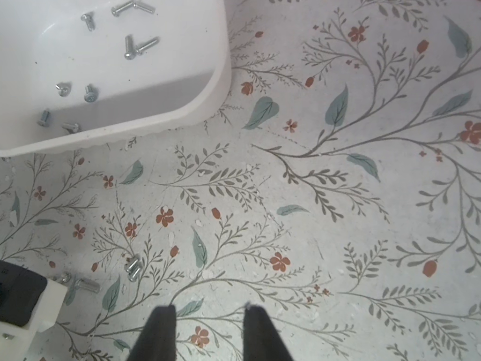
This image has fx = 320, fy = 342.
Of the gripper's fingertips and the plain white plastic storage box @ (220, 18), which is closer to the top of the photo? the plain white plastic storage box @ (220, 18)
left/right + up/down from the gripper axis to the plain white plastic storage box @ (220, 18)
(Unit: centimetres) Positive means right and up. (0.7, 6.4)
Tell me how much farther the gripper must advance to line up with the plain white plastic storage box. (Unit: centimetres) 17.8
